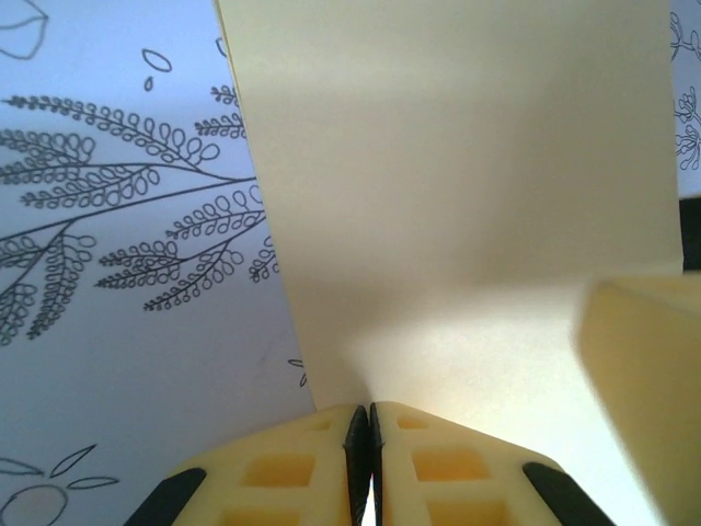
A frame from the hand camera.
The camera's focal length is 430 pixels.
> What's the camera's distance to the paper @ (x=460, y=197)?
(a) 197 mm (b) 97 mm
(b) 97 mm
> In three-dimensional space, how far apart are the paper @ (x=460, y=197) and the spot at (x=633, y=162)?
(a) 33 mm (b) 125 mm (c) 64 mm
(c) 64 mm
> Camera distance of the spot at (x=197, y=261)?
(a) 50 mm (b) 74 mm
(b) 74 mm
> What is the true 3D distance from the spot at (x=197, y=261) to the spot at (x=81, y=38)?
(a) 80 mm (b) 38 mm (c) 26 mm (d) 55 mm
(b) 38 mm
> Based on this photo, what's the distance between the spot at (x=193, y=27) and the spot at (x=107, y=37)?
13 mm
